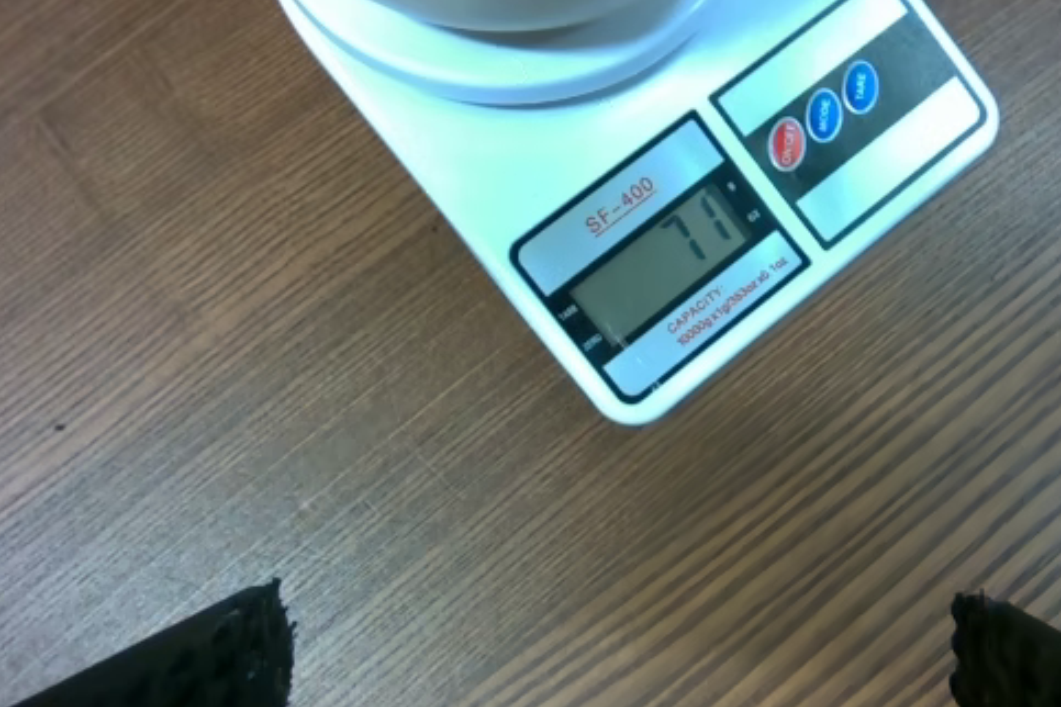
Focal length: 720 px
(1) Longest visible extent of the display @ (693, 236)? No need to be exact.
Solution: 5cm
(2) Do you know how wide the display @ (693, 236) is? No need to be exact.
Solution: 2cm
